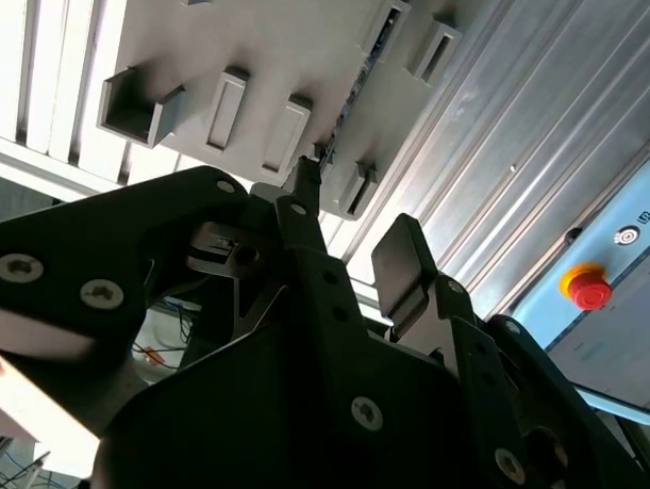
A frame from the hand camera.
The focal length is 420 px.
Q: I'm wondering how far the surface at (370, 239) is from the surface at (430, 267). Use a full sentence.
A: The vector from the surface at (430, 267) to the surface at (370, 239) has a length of 23.7 cm.
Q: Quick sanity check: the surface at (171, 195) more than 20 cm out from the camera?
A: no
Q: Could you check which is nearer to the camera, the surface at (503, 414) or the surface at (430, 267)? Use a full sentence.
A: Of the surface at (503, 414) and the surface at (430, 267), the camera is closer to the surface at (503, 414).
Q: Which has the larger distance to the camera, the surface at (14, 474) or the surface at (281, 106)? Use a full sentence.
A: Between the surface at (14, 474) and the surface at (281, 106), the object deeper in the scene is the surface at (14, 474).
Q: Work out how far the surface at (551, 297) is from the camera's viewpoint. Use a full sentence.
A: The distance between the lens and the surface at (551, 297) is 35.7 cm.
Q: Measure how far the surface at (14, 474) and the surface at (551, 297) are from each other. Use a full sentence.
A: A string stretched from the surface at (14, 474) to the surface at (551, 297) would measure 267.2 cm.
